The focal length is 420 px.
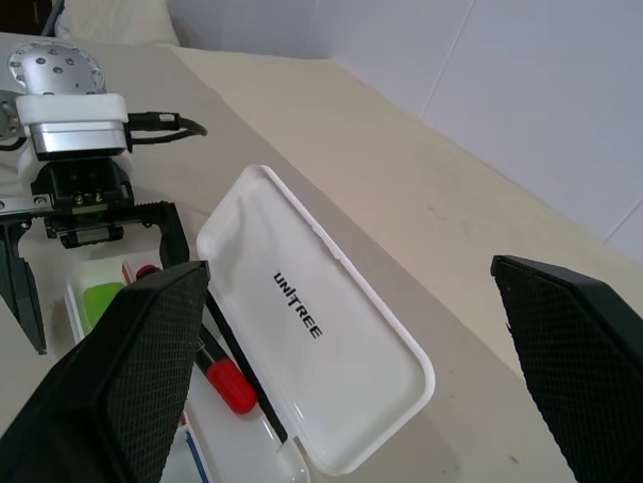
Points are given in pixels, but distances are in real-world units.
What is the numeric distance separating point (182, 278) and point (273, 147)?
0.491 m

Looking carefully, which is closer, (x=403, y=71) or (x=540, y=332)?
(x=540, y=332)

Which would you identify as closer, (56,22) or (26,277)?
(26,277)

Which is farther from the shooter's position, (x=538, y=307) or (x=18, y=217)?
(x=18, y=217)

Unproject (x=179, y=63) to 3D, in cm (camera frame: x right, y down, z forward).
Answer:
(-24.0, -30.0, 69.6)

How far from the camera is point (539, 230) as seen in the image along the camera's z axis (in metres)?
0.602

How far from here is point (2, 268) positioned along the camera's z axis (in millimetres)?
231

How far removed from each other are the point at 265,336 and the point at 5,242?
0.162 meters

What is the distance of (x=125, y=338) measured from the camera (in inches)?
2.49

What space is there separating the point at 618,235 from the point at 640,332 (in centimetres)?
71.7

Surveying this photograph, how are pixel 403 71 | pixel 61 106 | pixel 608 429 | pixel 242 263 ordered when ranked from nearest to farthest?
pixel 608 429 → pixel 61 106 → pixel 242 263 → pixel 403 71

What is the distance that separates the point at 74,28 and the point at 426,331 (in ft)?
3.697

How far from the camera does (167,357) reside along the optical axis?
2.97 inches

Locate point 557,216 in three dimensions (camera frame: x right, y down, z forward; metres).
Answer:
(0.378, -0.040, 0.665)

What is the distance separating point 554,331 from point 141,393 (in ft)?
0.240

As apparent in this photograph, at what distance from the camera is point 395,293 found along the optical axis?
1.308ft

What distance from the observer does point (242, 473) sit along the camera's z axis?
0.234 m

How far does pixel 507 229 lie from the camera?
574 millimetres

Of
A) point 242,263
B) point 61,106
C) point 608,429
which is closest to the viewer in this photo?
point 608,429

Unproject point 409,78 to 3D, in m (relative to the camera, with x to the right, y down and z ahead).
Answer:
(0.180, -0.334, 0.850)

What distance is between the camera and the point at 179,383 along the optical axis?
3.20 inches

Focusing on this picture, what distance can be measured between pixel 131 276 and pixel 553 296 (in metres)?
0.301

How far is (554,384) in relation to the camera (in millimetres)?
78
